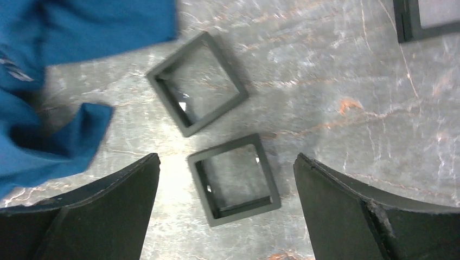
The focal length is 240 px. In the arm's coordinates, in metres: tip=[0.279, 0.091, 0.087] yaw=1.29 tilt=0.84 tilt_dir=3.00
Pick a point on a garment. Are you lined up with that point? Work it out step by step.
Garment: pixel (56, 32)
Spot straight below the gripper: (236, 145)
Gap right in the picture ≈ -0.184 m
Gap up in the picture ≈ 0.110 m
Picture right, in the arm's axes = (cos(yaw), sin(yaw)) = (cos(1.29), sin(1.29)) = (0.277, 0.961)
Picture up, in the arm's axes = (-sin(yaw), cos(yaw)) = (-0.961, 0.277)
Move = gap right · picture right + gap up · picture up = -0.184 · (0.277, 0.961) + 0.110 · (-0.961, 0.277) = (-0.157, -0.146) m
Goal = tip + move = (0.279, 0.091) + (-0.157, -0.146) = (0.122, -0.055) m
Distance to move = √((-0.157)² + (-0.146)²) = 0.214 m
Lined up (within 0.02 m)? 0.214 ≥ 0.02, so no
